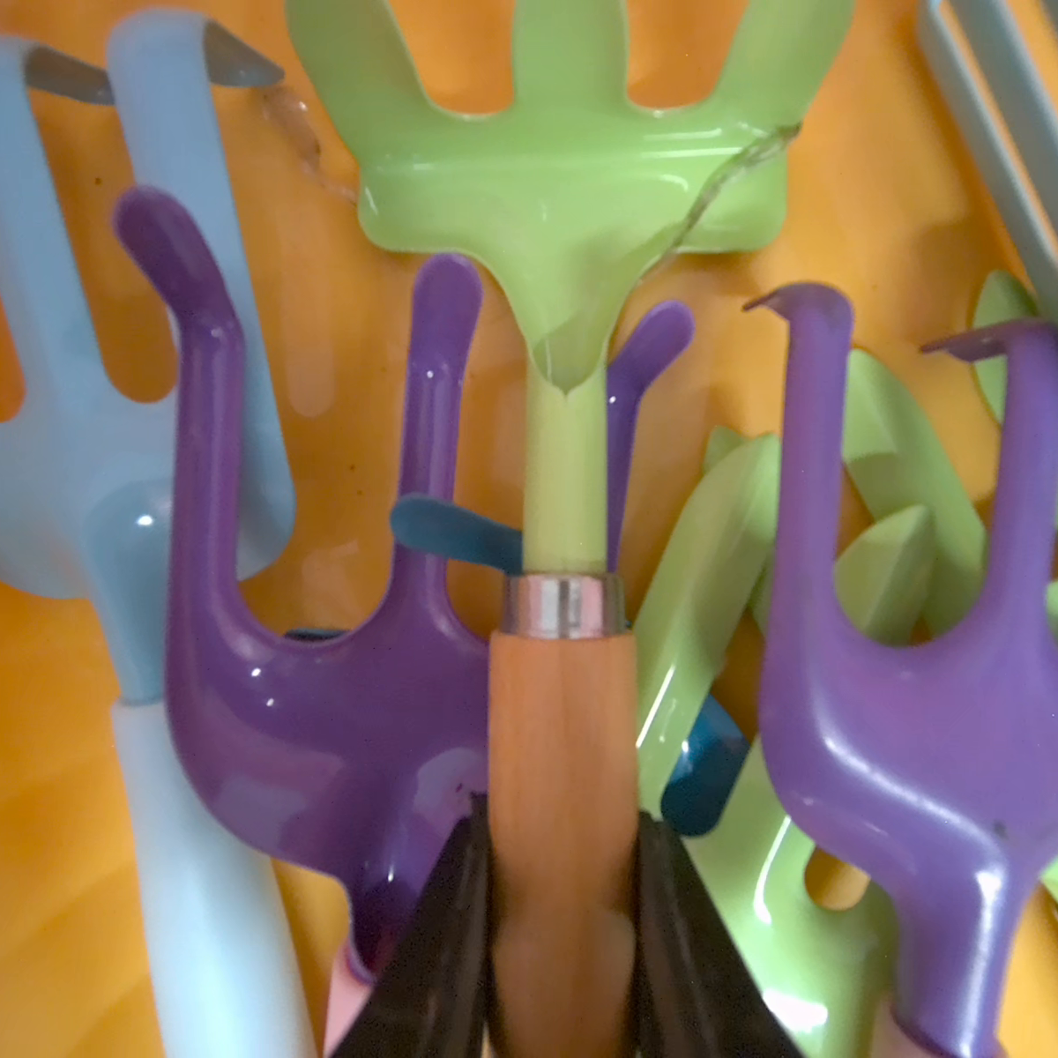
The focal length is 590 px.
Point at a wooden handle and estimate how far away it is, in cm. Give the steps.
Location: (563, 685)
Opposite edges: (493, 845), (635, 845)
Apparent span = 635 - 493 = 142 px
Real span ≈ 1.9 cm
Depth = focal length * real span / apparent span = 590 * 1.9 / 142 = 7.9 cm
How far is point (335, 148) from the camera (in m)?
0.106
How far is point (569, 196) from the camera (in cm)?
9.5
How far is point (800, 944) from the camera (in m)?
0.098
